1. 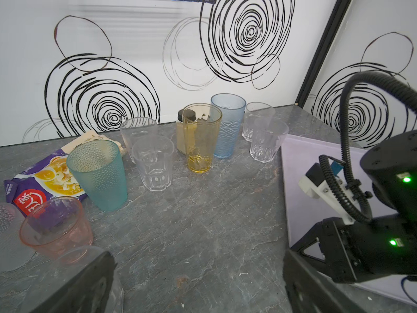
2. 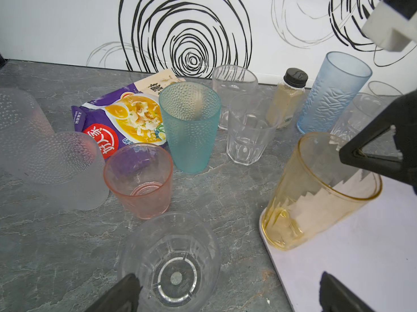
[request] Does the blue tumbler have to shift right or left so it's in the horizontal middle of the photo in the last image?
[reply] Left.
